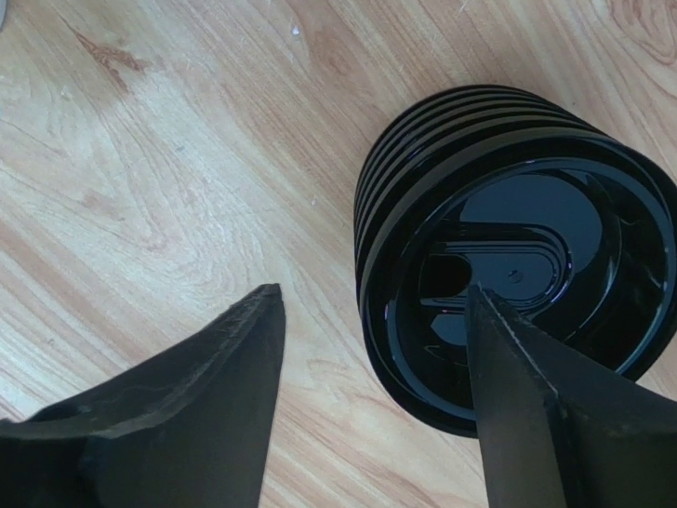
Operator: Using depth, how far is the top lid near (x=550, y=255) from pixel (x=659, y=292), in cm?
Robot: 3.1 centimeters.
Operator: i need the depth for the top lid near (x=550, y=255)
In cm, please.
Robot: 16.5 centimeters.
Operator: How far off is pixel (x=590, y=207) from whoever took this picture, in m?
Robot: 0.161 meters.
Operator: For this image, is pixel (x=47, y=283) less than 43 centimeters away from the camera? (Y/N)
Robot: Y.
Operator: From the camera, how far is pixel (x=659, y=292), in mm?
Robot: 159 millimeters.
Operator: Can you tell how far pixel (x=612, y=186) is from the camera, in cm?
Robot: 15.0 centimeters.
